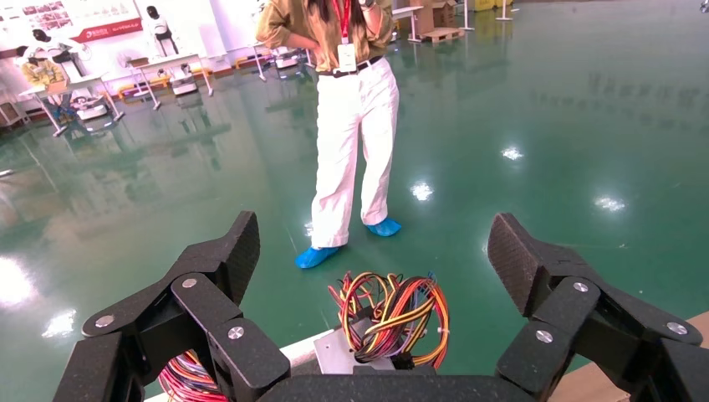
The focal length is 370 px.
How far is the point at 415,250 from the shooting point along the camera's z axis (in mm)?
1955

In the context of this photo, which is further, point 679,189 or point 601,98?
point 601,98

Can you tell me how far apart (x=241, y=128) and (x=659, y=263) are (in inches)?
152.17

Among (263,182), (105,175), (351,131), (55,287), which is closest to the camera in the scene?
(351,131)

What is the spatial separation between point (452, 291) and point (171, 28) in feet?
24.071

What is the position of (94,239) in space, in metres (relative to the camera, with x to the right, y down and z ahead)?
(-1.924, 0.257, 2.664)

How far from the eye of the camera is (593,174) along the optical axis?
2247mm

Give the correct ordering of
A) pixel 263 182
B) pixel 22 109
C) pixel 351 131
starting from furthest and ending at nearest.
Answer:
pixel 22 109
pixel 263 182
pixel 351 131

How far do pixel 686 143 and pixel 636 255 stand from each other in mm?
1274

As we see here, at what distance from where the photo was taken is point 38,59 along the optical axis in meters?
6.030

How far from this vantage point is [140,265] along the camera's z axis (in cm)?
235.1

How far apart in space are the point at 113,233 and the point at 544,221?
293.3 centimetres

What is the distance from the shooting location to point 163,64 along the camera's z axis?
22.098 feet

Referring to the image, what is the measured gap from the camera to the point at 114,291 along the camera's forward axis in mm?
2157

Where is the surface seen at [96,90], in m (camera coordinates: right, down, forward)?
(-4.720, -2.088, 6.594)

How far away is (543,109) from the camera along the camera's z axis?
3.119 m

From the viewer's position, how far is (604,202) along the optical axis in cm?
201.4

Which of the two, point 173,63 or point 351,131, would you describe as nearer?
point 351,131

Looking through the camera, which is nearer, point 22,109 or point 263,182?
point 263,182

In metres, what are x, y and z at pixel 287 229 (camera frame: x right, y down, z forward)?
(-0.441, 0.157, 2.387)

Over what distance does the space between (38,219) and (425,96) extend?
3764mm

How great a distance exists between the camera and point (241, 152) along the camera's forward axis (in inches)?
139.42

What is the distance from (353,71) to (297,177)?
150.1 centimetres
